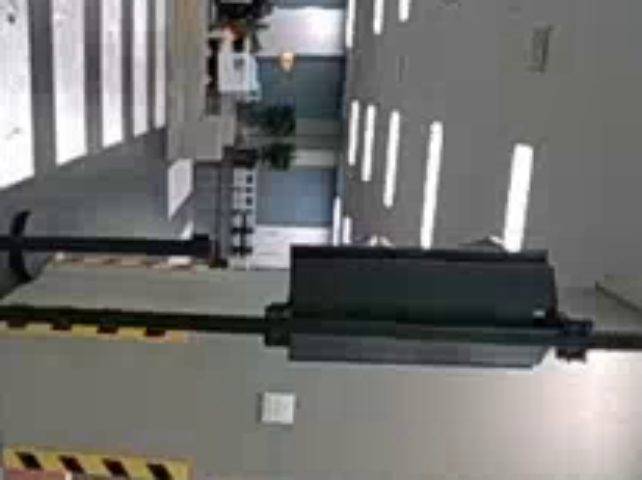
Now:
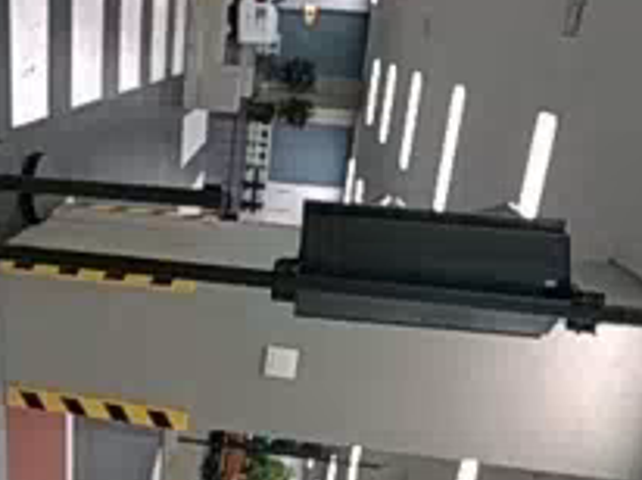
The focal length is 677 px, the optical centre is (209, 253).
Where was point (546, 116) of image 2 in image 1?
[523, 148]
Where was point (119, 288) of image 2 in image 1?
[112, 341]
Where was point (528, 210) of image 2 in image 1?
[512, 242]
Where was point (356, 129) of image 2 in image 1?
[340, 169]
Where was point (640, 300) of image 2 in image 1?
[629, 325]
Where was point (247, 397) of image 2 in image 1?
[246, 445]
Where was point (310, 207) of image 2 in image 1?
[296, 251]
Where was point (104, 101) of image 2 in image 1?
[89, 157]
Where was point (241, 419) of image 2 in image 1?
[242, 468]
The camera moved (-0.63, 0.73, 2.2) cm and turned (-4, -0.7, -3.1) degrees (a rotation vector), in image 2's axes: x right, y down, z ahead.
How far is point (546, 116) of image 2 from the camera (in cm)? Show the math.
In image 1: (523, 148)
Lens distortion: small
Without the rotation = (523, 148) rotated by (4, 0.7, 3.1) degrees = (544, 116)
Disparity in x = 544 - 546 = -2 px, too small to triangulate
Estimated depth ~ 420.2 cm
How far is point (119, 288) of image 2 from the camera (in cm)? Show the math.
In image 1: (112, 341)
Lens distortion: small
Without the rotation = (112, 341) rotated by (4, 0.7, 3.1) degrees = (118, 288)
Disparity in x = 118 - 119 = -1 px, too small to triangulate
Estimated depth ~ 269.3 cm
